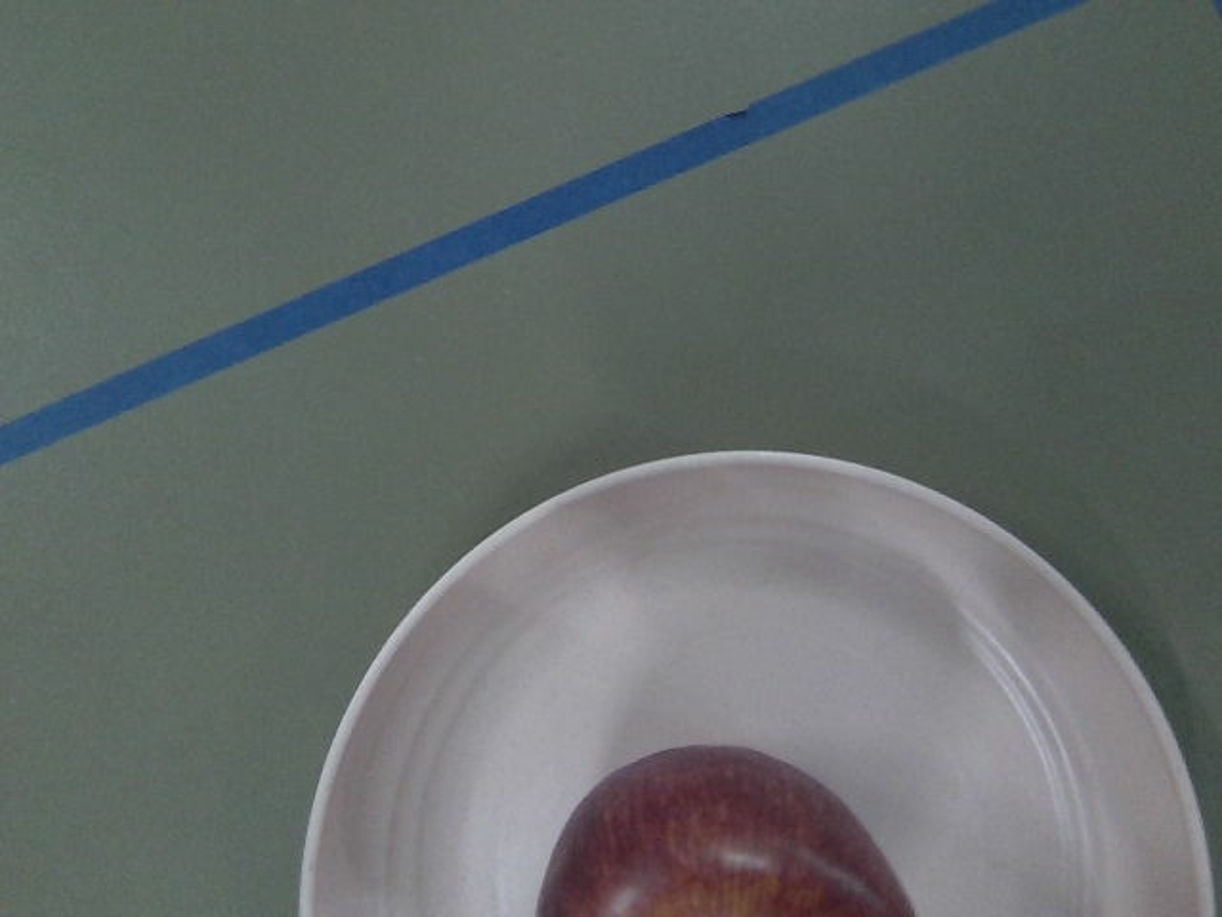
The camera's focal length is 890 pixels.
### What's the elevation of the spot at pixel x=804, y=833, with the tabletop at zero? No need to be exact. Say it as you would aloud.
Sixty-four millimetres

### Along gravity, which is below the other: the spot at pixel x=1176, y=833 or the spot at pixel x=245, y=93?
The spot at pixel x=245, y=93

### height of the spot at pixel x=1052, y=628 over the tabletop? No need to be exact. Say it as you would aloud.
Nineteen millimetres

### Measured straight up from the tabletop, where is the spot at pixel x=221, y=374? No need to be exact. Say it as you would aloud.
Zero millimetres

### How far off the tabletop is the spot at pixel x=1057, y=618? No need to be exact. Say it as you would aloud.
Twenty millimetres

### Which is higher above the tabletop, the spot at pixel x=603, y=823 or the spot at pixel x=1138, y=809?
The spot at pixel x=603, y=823

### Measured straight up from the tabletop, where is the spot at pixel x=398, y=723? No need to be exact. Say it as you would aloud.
Eighteen millimetres

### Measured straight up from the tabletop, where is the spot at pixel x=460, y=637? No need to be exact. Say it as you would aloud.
Seventeen millimetres

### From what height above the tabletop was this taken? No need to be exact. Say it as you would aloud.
Two hundred thirty millimetres

